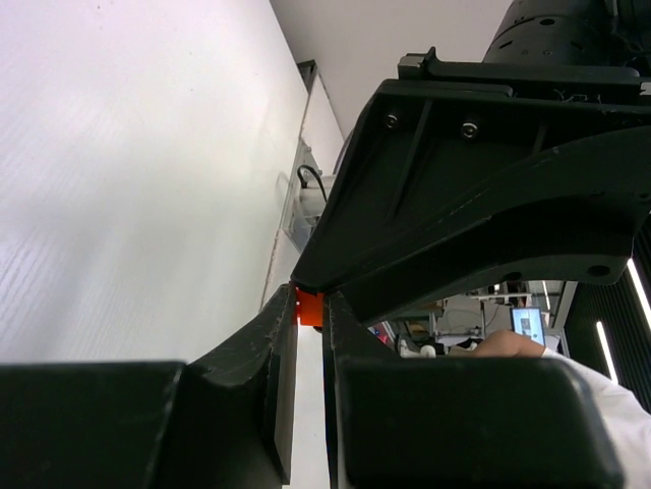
Q: Range to the spot at column 87, row 340 (mm)? Use a full sentence.
A: The camera sees the spot at column 87, row 340 at a depth of 286 mm.
Q: Range to the small orange-red lego at column 309, row 310 (mm)? Use a full sentence.
A: The camera sees the small orange-red lego at column 309, row 310 at a depth of 141 mm.
Q: Range to the spot at column 264, row 223 (mm)? Use a full sentence.
A: The camera sees the spot at column 264, row 223 at a depth of 558 mm.
Q: Range to the spot at column 270, row 98 (mm)? Use a full sentence.
A: The camera sees the spot at column 270, row 98 at a depth of 612 mm.
